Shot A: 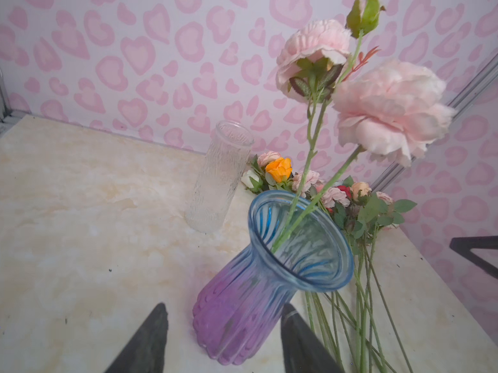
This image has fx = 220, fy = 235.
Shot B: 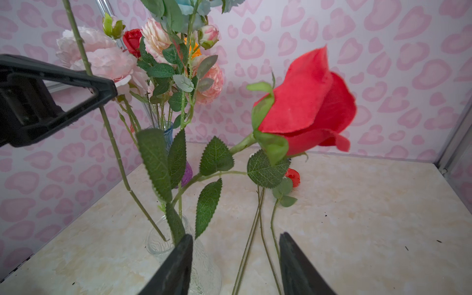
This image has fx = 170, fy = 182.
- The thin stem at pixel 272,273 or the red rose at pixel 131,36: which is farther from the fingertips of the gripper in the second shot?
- the red rose
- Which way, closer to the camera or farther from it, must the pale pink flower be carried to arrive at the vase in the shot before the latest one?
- farther
